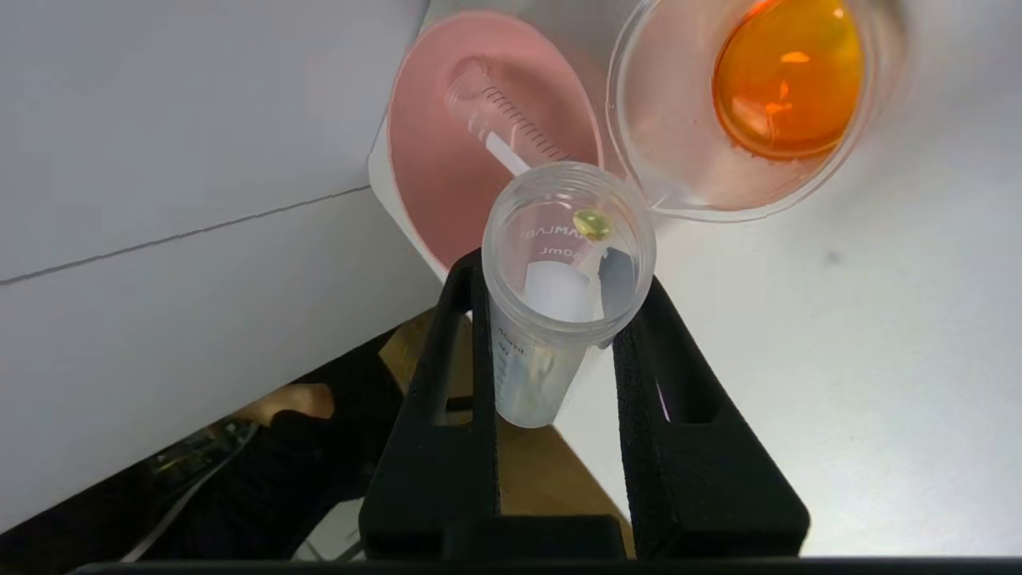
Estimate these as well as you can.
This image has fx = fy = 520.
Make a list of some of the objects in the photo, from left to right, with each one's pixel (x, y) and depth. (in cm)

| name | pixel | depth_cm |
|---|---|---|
| pink bowl | [448, 184] | 34.0 |
| clear plastic beaker | [667, 132] | 28.2 |

